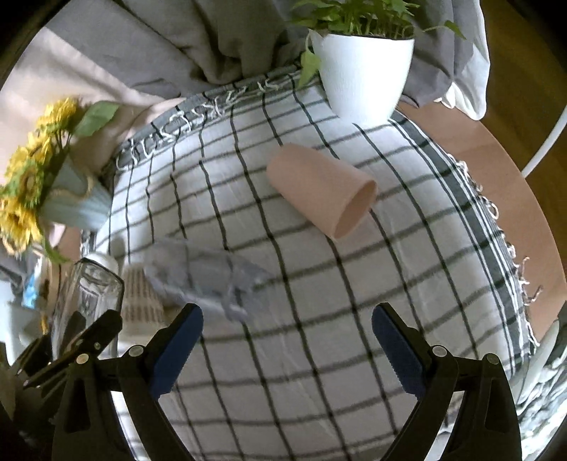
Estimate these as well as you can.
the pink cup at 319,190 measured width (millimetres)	68
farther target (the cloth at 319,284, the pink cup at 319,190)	cloth
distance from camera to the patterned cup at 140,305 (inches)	8
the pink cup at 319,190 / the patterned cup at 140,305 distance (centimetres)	23
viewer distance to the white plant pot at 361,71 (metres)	0.19
